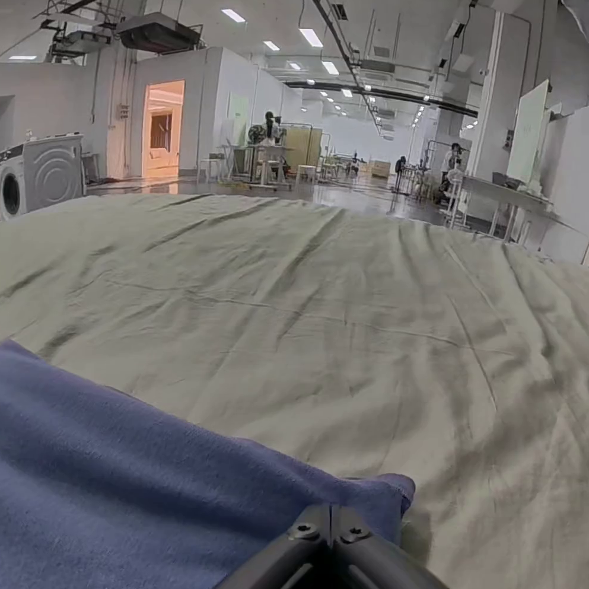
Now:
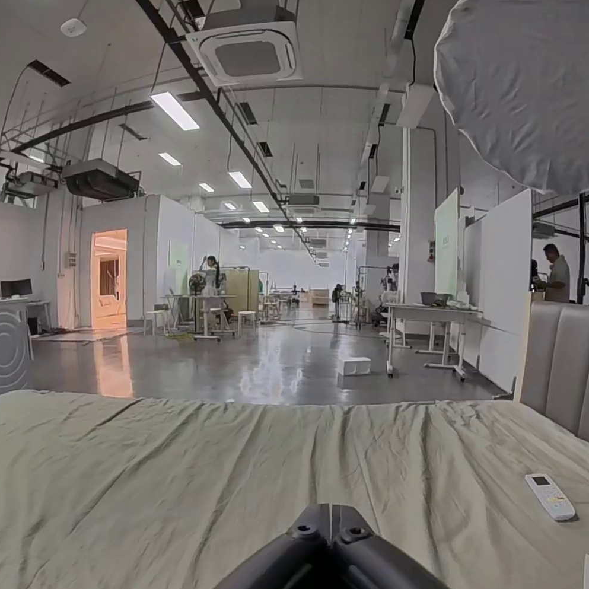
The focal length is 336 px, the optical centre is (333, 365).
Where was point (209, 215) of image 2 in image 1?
[273, 72]
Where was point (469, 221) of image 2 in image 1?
[554, 116]
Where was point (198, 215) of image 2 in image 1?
[261, 70]
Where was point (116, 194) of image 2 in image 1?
[174, 46]
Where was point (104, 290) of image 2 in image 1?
[155, 144]
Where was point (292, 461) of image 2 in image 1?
[379, 236]
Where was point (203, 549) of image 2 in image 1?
[298, 263]
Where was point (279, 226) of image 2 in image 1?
[347, 91]
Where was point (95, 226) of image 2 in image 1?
[150, 79]
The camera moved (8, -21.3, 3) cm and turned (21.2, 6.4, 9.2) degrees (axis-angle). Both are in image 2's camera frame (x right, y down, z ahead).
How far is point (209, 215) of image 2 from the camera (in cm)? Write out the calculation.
Same point in image 1: (273, 72)
Lens distortion: too large to triangulate
Estimated depth ≈ 739.5 cm
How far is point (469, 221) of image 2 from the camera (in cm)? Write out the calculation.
Same point in image 1: (554, 116)
Lens distortion: too large to triangulate
Estimated depth ≈ 385.8 cm
